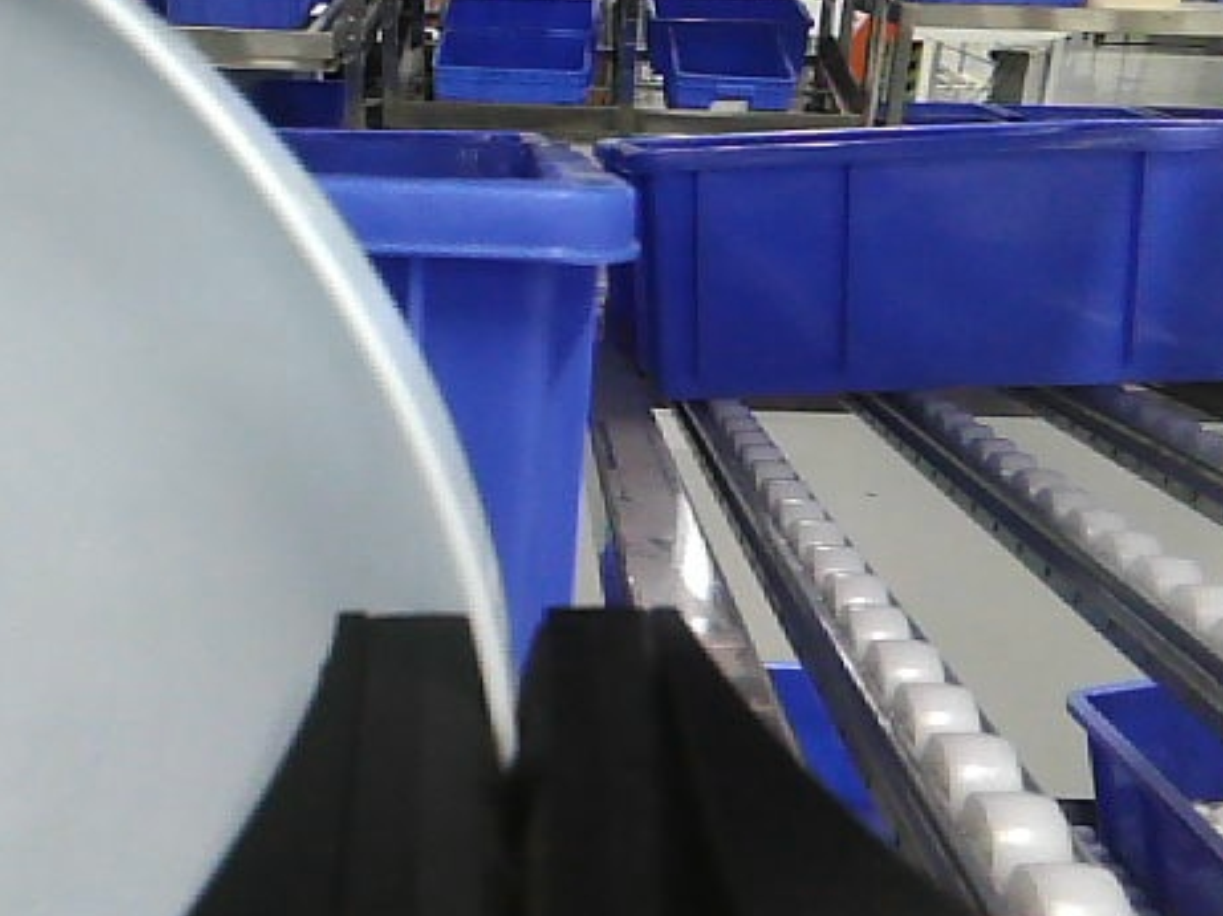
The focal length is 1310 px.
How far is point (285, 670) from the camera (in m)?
0.135
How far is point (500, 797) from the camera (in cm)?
9.2
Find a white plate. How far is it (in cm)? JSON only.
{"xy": [49, 418], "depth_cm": 13.6}
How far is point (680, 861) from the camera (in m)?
0.086
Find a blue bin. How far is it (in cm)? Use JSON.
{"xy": [1120, 250], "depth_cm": 88.3}
